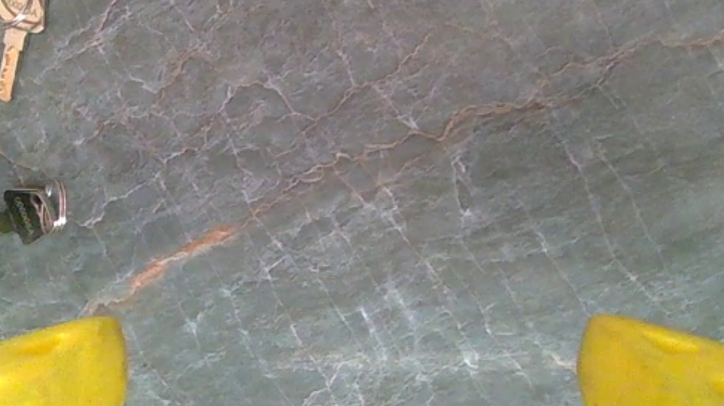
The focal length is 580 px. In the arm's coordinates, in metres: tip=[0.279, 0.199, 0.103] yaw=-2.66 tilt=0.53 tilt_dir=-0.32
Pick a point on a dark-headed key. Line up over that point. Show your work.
Dark-headed key: pixel (23, 214)
Going straight down, the gripper lands at: (462, 220)
Gap right in the picture ≈ -0.172 m
Gap up in the picture ≈ -0.011 m
Picture right, in the arm's axes = (cos(yaw), sin(yaw)) = (cos(-2.66), sin(-2.66)) = (-0.886, -0.463)
Picture up, in the arm's axes = (-sin(yaw), cos(yaw)) = (0.463, -0.886)
Move = gap right × picture right + gap up × picture up = -0.172 × (-0.886, -0.463) + (-0.011) × (0.463, -0.886) = (0.147, 0.089) m
Target = tip + move = (0.279, 0.199) + (0.147, 0.089) = (0.426, 0.288) m
Length of the move = √(0.147² + 0.089²) = 0.172 m
Lined up before the move (within 0.02 m)? 0.172 ≥ 0.02, so no
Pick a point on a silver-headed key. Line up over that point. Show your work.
Silver-headed key: pixel (15, 20)
Going straight down, the gripper lands at: (462, 220)
Gap right in the picture ≈ -0.169 m
Gap up in the picture ≈ 0.066 m
Picture right, in the arm's axes = (cos(yaw), sin(yaw)) = (cos(-2.66), sin(-2.66)) = (-0.886, -0.463)
Picture up, in the arm's axes = (-sin(yaw), cos(yaw)) = (0.463, -0.886)
Move = gap right × picture right + gap up × picture up = -0.169 × (-0.886, -0.463) + 0.066 × (0.463, -0.886) = (0.180, 0.020) m
Target = tip + move = (0.279, 0.199) + (0.180, 0.020) = (0.459, 0.219) m
Length of the move = √(0.180² + 0.020²) = 0.181 m
Lined up before the move (within 0.02 m)? 0.181 ≥ 0.02, so no
